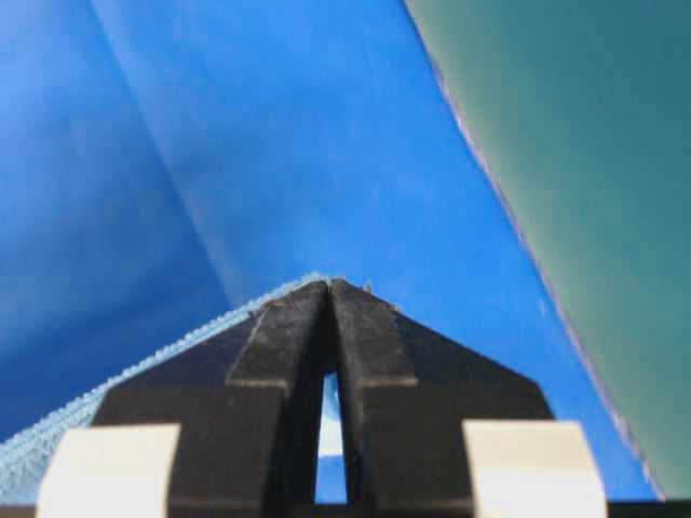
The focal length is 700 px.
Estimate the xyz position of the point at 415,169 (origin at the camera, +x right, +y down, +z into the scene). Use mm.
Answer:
(38, -51, 357)

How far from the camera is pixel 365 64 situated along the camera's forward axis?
0.37 meters

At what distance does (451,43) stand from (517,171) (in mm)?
79

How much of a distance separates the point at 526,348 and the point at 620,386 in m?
0.05

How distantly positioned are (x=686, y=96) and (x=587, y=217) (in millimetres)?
82

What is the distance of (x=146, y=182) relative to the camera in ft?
1.06

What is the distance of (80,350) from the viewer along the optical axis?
0.980ft

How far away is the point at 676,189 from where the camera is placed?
1.221 ft

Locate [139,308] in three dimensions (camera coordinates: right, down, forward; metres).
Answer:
(-0.088, 0.017, 0.308)

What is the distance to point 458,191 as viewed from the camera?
0.36m

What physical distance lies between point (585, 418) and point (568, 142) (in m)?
0.14

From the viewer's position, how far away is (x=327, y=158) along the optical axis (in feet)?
1.14

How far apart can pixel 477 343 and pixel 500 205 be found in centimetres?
7.4

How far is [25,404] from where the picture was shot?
0.29m

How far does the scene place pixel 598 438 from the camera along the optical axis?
1.129 feet

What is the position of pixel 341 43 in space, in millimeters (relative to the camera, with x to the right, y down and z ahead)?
(0, -118, 366)

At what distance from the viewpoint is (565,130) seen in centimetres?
37.8

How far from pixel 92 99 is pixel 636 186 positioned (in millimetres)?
279
